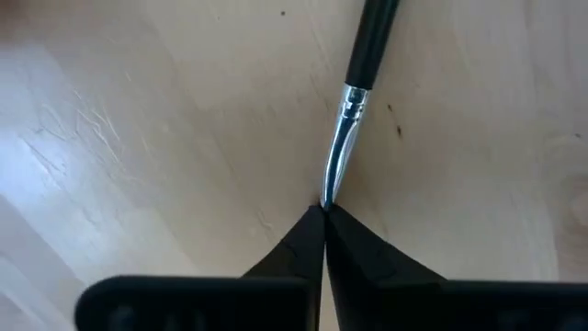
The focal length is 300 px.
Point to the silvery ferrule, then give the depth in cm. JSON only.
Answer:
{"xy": [333, 188], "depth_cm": 9.6}

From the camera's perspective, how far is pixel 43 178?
13.4 centimetres

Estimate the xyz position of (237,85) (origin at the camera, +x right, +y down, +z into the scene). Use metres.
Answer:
(-0.018, -0.024, 0.089)

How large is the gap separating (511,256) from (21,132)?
0.19 meters

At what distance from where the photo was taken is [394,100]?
78mm

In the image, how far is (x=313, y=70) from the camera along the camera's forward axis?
0.263 ft

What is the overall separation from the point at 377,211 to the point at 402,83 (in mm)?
40

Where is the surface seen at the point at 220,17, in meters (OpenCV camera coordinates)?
(-0.021, -0.041, 0.081)

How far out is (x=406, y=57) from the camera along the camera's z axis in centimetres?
7.3

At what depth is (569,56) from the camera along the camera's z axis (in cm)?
6.5

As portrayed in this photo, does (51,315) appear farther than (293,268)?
Yes

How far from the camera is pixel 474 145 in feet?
0.26

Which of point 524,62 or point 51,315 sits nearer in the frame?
point 524,62

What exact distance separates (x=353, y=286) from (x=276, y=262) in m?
0.02

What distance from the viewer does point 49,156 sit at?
126mm

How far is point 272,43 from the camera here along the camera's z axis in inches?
3.16

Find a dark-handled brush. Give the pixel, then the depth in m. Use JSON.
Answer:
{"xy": [361, 74], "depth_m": 0.078}

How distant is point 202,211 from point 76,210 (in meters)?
0.07

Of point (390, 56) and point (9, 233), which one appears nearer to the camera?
point (390, 56)
